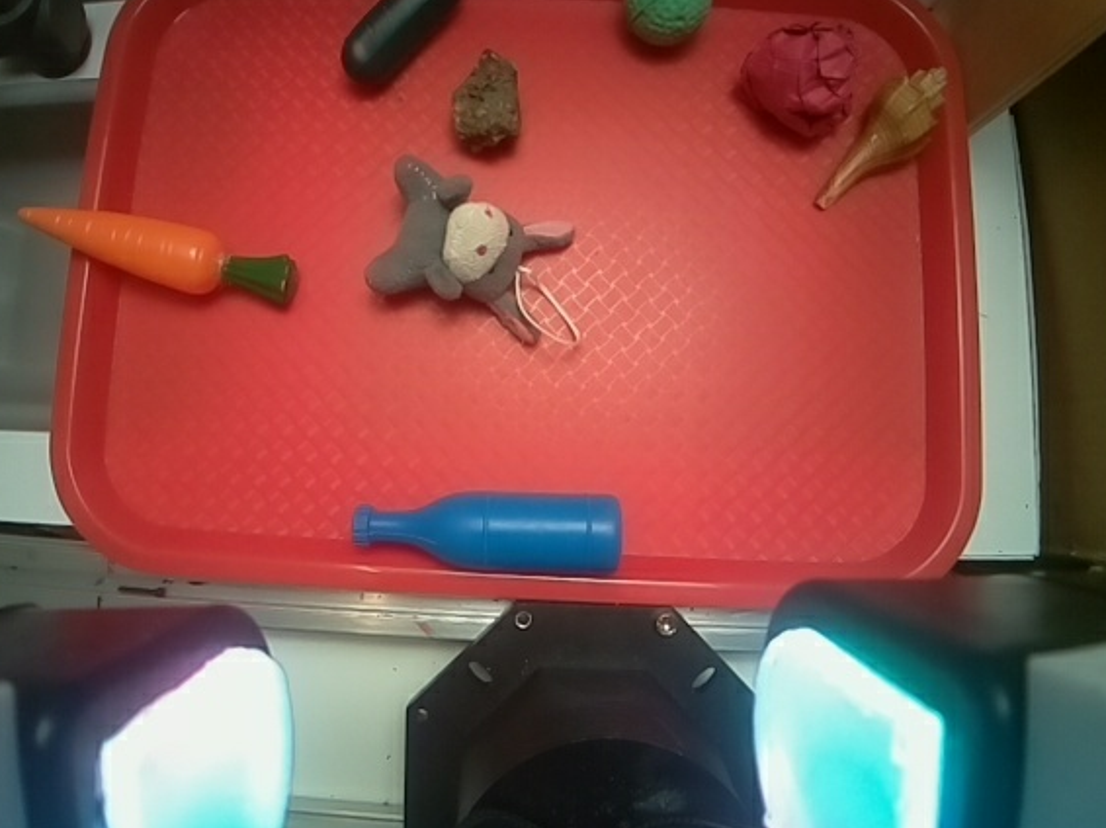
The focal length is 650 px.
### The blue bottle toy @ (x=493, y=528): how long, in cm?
Roughly 11.1 cm at its longest.

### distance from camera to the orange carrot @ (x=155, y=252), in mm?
Somewhere near 278 mm.

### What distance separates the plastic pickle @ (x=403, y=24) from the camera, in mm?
Looks like 291 mm.

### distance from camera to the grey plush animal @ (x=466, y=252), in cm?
Close to 25.9 cm.

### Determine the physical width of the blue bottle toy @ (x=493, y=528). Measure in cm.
Approximately 3.1 cm.

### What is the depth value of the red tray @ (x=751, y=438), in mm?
Its depth is about 287 mm.

